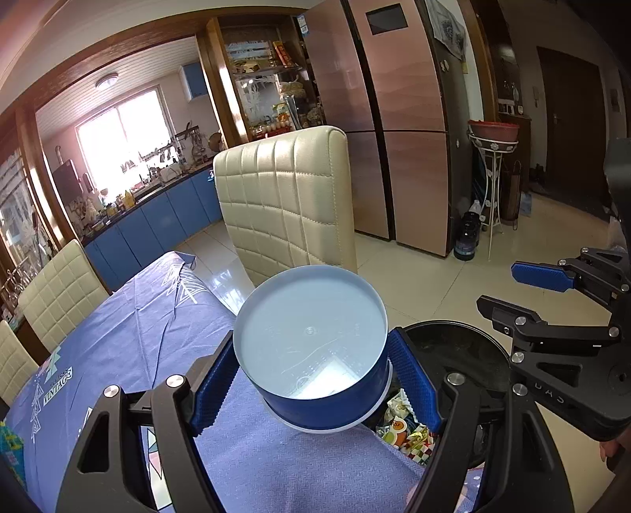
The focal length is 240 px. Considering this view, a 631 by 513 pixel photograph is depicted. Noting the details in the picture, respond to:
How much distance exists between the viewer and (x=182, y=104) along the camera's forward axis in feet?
8.242

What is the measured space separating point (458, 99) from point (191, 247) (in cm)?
299.9

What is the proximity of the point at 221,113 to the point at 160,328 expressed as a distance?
183.5cm

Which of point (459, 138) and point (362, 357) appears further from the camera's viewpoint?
point (459, 138)

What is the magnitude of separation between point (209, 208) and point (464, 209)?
2.941 m

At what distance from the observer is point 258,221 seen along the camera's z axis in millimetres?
488

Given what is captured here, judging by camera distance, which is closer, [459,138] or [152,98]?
[459,138]

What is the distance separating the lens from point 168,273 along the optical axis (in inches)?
19.41

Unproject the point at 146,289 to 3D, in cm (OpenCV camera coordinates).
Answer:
(-39.0, 4.9, 46.3)

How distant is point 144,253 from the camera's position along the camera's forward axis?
2.529 m

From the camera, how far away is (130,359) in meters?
0.293

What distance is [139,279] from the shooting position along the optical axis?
517mm

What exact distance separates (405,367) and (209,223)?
3.366m

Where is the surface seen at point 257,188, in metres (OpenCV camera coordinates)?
(-0.110, -0.152, 0.437)

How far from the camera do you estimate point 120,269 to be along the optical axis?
92.15 inches

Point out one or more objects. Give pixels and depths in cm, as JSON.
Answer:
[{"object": "table", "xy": [130, 324], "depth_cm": 36.9}, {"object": "blue tub", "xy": [315, 347], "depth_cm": 9.9}]

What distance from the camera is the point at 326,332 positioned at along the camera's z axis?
0.104 meters

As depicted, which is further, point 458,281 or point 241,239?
point 458,281
